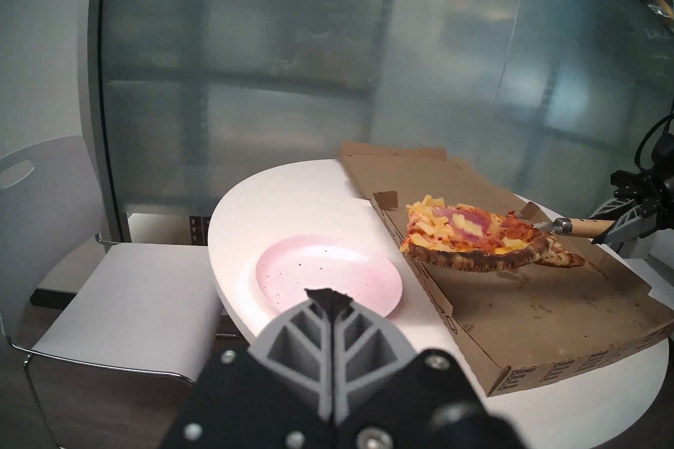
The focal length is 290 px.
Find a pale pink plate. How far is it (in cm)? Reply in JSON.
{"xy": [299, 263], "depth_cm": 40.4}
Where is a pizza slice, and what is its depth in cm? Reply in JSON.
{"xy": [462, 236], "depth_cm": 28.9}
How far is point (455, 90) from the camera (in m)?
0.986
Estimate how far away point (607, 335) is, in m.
0.334
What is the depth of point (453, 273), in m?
0.435
